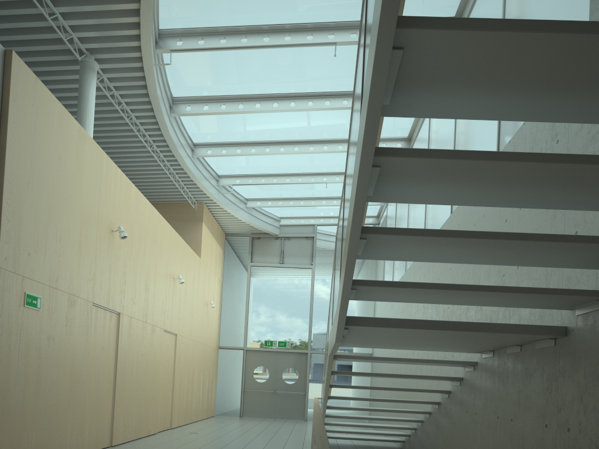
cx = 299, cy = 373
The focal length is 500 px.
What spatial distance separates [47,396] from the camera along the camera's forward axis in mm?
5616

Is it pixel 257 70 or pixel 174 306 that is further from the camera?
pixel 174 306

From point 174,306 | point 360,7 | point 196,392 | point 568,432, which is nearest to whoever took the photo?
point 568,432

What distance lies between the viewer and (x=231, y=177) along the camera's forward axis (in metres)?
12.0

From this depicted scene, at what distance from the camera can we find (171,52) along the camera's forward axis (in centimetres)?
691

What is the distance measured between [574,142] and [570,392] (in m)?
1.72

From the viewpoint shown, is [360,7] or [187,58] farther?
[187,58]

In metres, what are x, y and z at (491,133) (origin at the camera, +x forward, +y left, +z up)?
(5.26, -2.03, 2.54)

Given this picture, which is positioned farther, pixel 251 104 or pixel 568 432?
pixel 251 104

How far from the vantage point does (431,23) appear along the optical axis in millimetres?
1465

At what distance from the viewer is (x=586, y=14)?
340 centimetres

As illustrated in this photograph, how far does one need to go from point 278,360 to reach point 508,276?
11.1 m

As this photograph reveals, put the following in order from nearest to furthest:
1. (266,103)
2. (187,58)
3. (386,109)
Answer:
(386,109) < (187,58) < (266,103)

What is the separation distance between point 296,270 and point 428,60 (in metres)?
13.9

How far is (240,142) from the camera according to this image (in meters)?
10.2

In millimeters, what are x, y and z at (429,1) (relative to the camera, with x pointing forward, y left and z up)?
(6392, -1667, 4784)

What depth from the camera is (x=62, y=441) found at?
6.01 m

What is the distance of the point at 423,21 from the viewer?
1467 mm

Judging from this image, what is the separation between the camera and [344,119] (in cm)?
937

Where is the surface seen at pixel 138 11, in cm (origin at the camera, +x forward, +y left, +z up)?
(586, 190, 427)

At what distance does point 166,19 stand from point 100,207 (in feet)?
8.63

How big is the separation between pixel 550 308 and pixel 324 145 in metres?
8.22

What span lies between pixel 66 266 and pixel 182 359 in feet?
17.7
